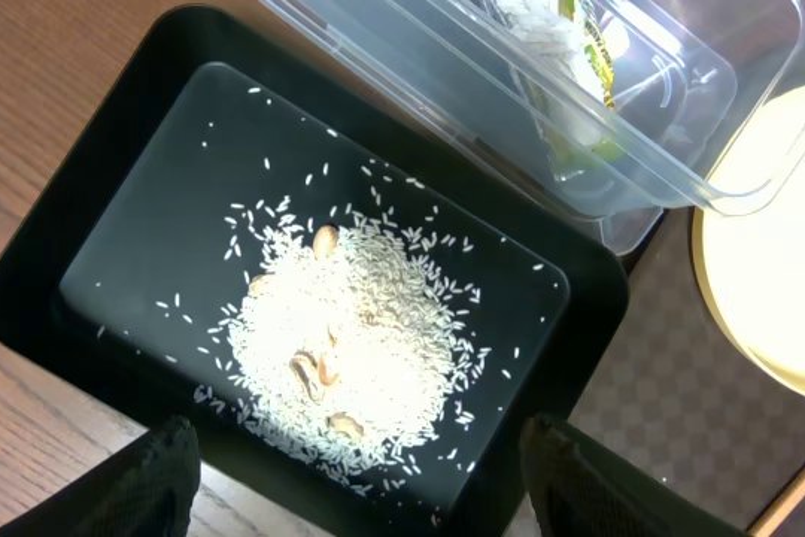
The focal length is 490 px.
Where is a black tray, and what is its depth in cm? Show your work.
Location: (120, 240)
Edge pixels: (210, 462), (412, 131)
Apparent size = √((412 - 210)² + (462 - 131)²) = 388 px
Real size ≈ 19.3 cm
Depth = focal length × real size / apparent size = 490 × 19.3 / 388 = 24.4 cm
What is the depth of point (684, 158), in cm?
28.1
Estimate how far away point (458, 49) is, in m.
0.206
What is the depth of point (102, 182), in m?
0.250
